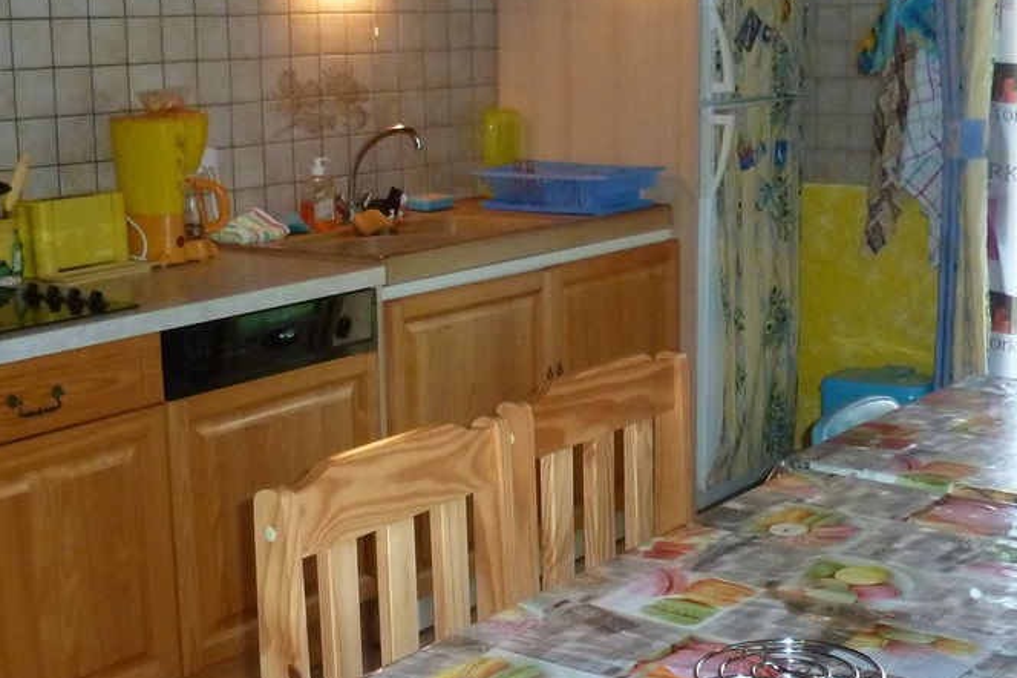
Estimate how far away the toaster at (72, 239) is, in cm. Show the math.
Edges: (22, 242), (127, 221)
Real size: about 23.6 cm
Size in the image = sqrt((127 - 22)^2 + (242 - 221)^2) = 107 px
Focal length: about 1700 px
Depth = focal length * real size / size in the image = 1700 * 23.6 / 107 = 375.0 cm
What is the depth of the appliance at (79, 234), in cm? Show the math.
Edges: (23, 242), (127, 221)
Real size: about 23.5 cm
Size in the image = sqrt((127 - 23)^2 + (242 - 221)^2) = 106 px
Depth = focal length * real size / size in the image = 1700 * 23.5 / 106 = 376.9 cm
